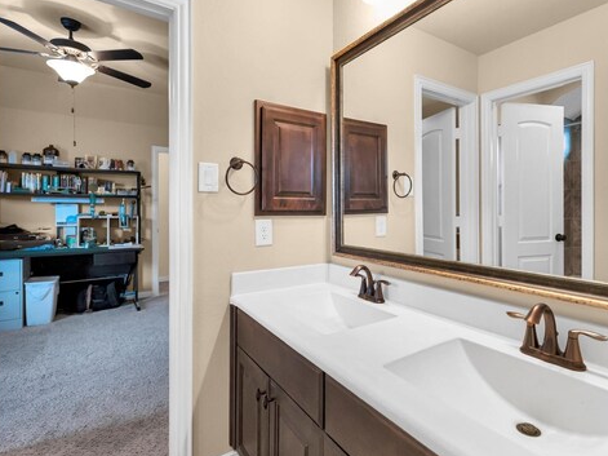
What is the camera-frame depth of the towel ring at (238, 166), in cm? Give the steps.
Opposite edges: (240, 157), (240, 196)
Actual size across the line of sight ≈ 17.9 cm
Size in pixels = 196 − 157 = 39 px
Focal length ≈ 340 px
Distance from the camera = focal length × actual size ÷ size in pixels = 340 × 17.9 ÷ 39 = 156.1 cm
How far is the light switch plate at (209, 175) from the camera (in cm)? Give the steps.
Opposite edges: (208, 162), (208, 192)
Actual size across the line of sight ≈ 13.5 cm
Size in pixels = 192 − 162 = 30 px
Distance from the camera = focal length × actual size ÷ size in pixels = 340 × 13.5 ÷ 30 = 153.0 cm
